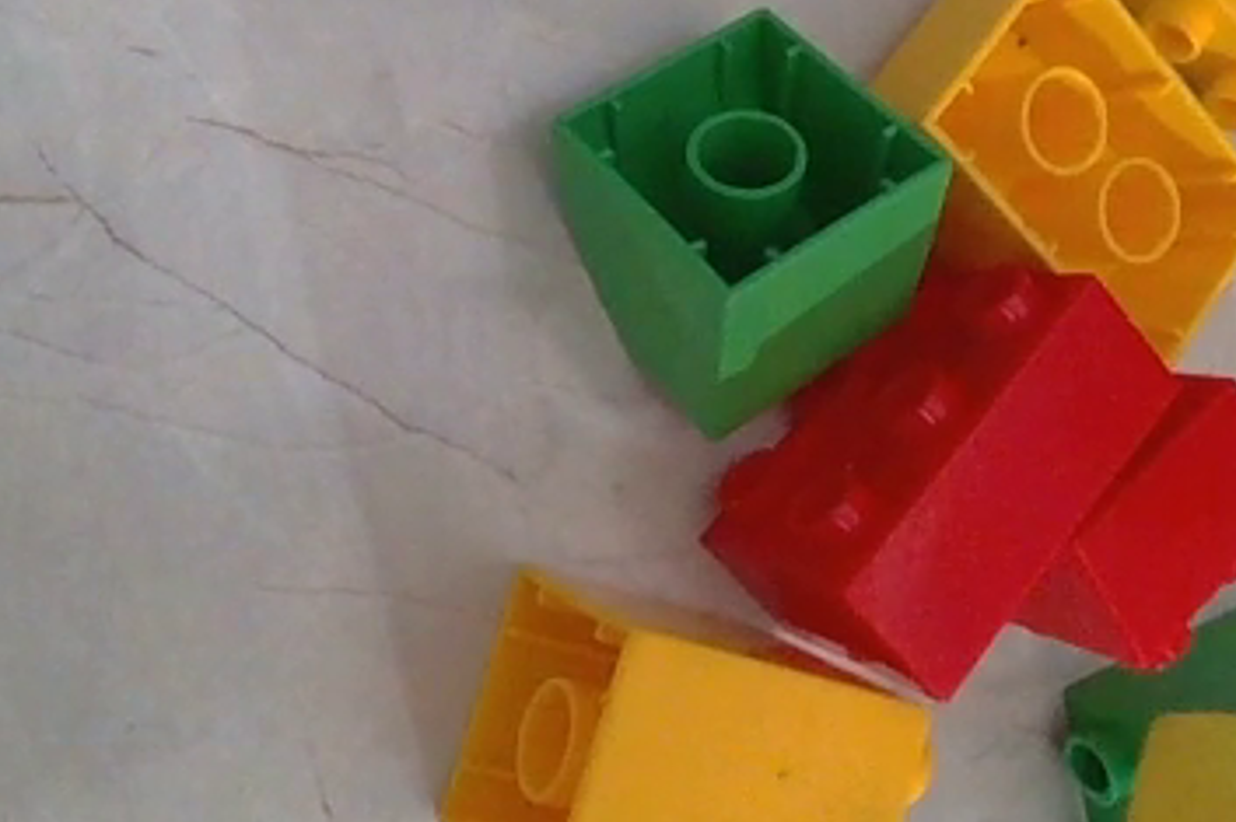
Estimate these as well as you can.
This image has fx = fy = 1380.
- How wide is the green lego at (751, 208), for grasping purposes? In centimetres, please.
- roughly 3.9 centimetres
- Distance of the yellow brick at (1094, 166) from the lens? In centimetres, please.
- 16.9 centimetres.
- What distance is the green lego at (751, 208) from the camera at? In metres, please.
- It's about 0.149 metres away.
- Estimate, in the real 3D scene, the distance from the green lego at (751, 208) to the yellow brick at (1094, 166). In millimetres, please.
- I get 50 millimetres.
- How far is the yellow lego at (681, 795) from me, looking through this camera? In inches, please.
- I'd estimate 5.3 inches.
